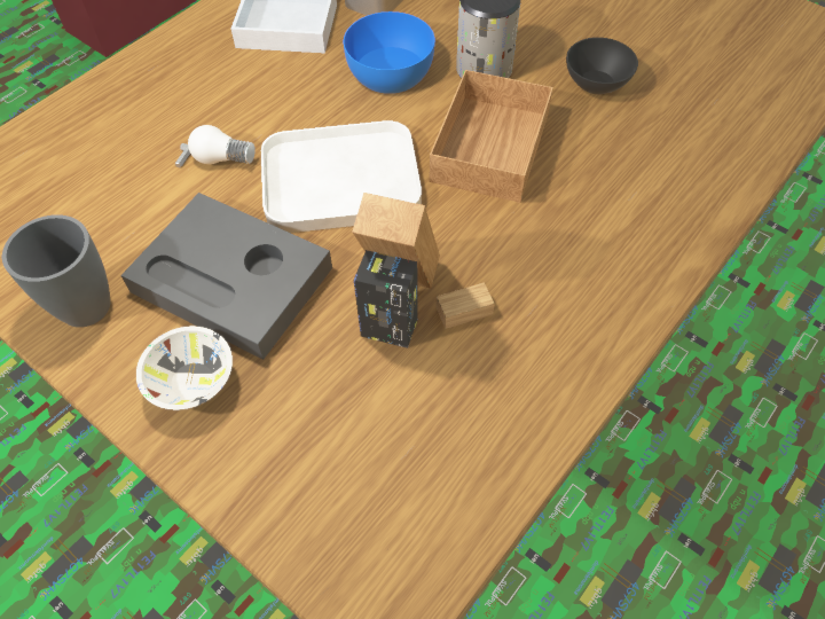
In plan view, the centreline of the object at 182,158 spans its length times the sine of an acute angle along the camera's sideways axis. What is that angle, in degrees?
Approximately 20°
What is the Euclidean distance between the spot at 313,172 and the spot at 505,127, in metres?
Approximately 0.246 m
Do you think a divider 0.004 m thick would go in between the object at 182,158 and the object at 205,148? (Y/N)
Y
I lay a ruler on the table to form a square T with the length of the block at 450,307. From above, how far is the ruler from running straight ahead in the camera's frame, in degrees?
Approximately 19°
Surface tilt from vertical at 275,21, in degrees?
Approximately 90°
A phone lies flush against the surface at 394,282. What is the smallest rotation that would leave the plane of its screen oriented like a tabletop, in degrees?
Approximately 1°
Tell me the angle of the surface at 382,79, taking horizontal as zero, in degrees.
Approximately 83°
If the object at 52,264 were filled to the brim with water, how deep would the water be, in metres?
Approximately 0.099 m
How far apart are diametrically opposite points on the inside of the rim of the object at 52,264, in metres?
Approximately 0.072 m
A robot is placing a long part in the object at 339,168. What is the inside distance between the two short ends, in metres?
Approximately 0.176 m
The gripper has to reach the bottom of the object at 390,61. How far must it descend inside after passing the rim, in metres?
Approximately 0.046 m
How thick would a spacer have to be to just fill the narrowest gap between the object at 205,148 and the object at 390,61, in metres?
Approximately 0.168 m
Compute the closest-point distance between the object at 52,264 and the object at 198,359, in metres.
Approximately 0.077 m
